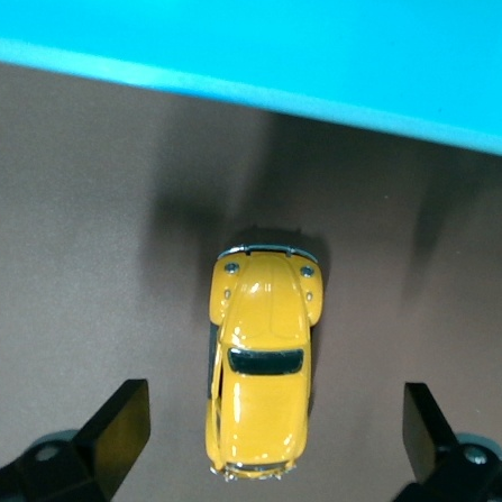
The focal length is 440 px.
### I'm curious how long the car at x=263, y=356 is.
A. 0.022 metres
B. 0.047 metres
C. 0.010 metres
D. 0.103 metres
D

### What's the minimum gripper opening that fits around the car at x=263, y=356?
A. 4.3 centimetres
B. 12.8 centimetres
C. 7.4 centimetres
A

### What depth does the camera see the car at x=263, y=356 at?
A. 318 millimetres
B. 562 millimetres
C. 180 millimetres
C

